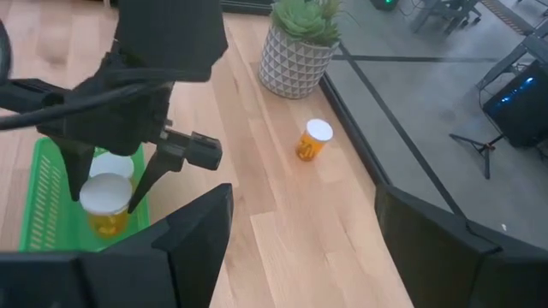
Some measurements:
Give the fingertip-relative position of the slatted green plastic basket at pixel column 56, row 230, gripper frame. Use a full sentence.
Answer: The three-part move needed to put the fingertips on the slatted green plastic basket at pixel column 56, row 230 is 26.5 centimeters to the left, 14.0 centimeters down and 17.2 centimeters forward.
